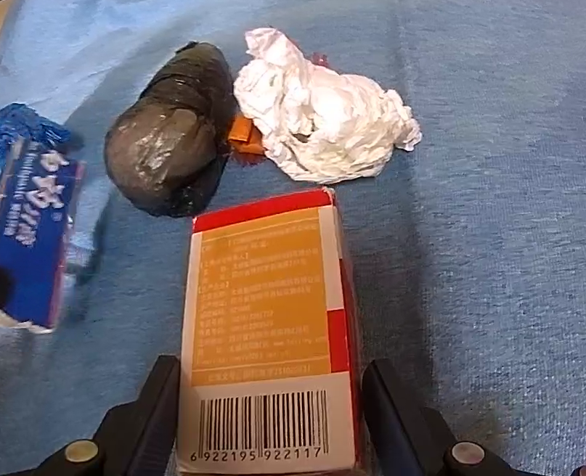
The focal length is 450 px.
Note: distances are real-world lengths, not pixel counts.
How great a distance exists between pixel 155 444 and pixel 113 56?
0.390 meters

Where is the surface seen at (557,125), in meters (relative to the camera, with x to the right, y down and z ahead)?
(0.119, -0.051, 0.170)

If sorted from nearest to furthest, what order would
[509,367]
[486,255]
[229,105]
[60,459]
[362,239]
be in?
[60,459], [509,367], [486,255], [362,239], [229,105]

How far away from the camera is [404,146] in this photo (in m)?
0.180

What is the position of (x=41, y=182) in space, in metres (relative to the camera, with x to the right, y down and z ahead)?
(-0.127, -0.029, 0.200)

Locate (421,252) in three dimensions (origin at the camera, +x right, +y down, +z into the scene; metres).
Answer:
(0.048, 0.005, 0.160)

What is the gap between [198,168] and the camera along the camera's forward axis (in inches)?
7.84

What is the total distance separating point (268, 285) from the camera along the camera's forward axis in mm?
117

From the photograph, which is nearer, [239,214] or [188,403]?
[188,403]

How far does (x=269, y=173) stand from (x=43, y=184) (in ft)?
0.379

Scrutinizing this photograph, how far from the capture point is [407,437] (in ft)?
0.258

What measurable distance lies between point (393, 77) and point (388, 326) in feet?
0.436

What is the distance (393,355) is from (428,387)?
16mm

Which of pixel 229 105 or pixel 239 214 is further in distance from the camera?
pixel 229 105

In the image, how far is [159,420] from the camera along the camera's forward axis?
87mm

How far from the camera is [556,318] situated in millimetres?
131

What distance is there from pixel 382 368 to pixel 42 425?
174 mm

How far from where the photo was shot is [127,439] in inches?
3.01

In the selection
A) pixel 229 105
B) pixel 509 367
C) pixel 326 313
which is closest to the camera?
pixel 326 313

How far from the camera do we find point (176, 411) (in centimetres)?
10.0

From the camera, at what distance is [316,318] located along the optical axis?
10.9 centimetres

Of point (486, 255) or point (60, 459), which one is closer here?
point (60, 459)
